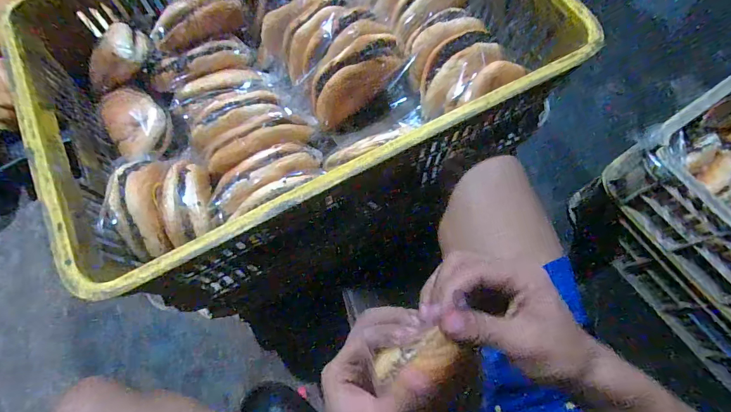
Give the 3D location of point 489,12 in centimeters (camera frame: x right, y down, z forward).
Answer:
(18.5, -28.8, 56.0)

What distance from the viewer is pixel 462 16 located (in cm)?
52.4

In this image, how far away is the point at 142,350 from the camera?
2.394 ft

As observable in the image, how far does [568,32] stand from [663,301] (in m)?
0.537

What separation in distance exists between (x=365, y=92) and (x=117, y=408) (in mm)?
756

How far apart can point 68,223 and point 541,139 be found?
0.843m

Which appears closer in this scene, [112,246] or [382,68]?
[112,246]

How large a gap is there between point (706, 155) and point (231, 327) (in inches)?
33.83

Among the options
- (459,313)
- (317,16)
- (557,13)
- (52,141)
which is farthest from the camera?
(317,16)

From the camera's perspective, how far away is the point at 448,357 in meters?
0.229

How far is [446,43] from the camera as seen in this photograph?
0.523 metres

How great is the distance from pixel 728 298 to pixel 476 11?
576 mm

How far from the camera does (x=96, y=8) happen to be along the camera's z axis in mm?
510

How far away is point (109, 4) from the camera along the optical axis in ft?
1.698

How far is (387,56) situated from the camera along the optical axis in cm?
51.1

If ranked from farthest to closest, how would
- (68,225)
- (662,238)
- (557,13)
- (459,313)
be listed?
1. (662,238)
2. (557,13)
3. (68,225)
4. (459,313)

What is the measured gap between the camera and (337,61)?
495mm

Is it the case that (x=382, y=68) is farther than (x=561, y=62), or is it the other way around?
(x=382, y=68)

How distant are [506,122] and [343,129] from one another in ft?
0.727

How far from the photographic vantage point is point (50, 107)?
1.419 ft

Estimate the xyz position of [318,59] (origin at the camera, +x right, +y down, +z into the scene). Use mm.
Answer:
(-64, -202, 519)

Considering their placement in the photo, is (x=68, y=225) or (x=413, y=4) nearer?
(x=68, y=225)

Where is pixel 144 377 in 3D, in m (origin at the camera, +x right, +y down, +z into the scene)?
(-0.425, 0.329, 0.721)
